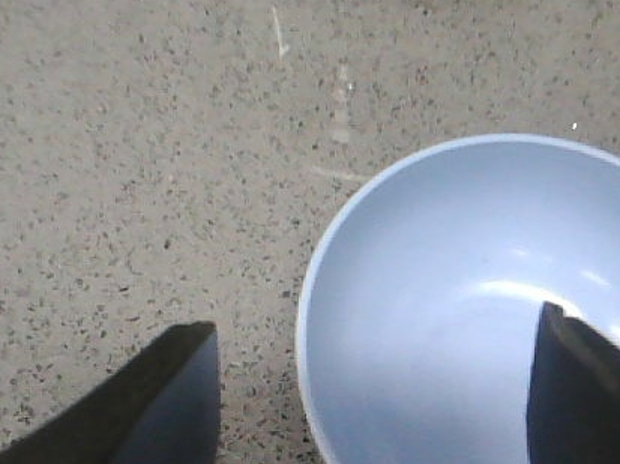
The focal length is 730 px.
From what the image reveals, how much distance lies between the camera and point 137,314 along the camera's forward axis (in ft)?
0.874

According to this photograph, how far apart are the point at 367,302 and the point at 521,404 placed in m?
0.062

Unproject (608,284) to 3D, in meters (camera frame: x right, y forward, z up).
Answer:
(0.103, 0.247, -0.018)

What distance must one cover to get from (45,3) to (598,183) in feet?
0.825

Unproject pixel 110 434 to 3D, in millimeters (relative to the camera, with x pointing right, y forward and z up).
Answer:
(-21, 82, -21)

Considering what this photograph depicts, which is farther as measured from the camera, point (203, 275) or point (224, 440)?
point (203, 275)

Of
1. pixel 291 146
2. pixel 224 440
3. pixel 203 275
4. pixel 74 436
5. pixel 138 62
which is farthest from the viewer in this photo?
pixel 138 62

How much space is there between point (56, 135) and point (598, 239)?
211 millimetres

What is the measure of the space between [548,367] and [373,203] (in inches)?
4.95

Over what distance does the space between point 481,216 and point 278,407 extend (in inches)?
3.70

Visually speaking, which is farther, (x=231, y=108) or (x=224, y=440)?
(x=231, y=108)

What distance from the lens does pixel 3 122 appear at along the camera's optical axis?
1.008 feet

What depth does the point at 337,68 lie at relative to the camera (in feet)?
1.042

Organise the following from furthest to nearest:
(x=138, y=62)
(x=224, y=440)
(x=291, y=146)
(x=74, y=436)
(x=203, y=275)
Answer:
1. (x=138, y=62)
2. (x=291, y=146)
3. (x=203, y=275)
4. (x=224, y=440)
5. (x=74, y=436)

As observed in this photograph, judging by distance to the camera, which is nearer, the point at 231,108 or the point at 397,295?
the point at 397,295

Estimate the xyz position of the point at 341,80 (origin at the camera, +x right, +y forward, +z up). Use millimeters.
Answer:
(13, 314, 65)

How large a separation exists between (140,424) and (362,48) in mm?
262

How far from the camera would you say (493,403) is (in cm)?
24.4

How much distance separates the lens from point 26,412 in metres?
0.252

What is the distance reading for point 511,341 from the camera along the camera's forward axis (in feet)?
0.827

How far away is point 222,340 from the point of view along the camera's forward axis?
0.261 meters

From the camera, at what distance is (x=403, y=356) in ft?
0.817

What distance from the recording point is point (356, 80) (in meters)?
0.314
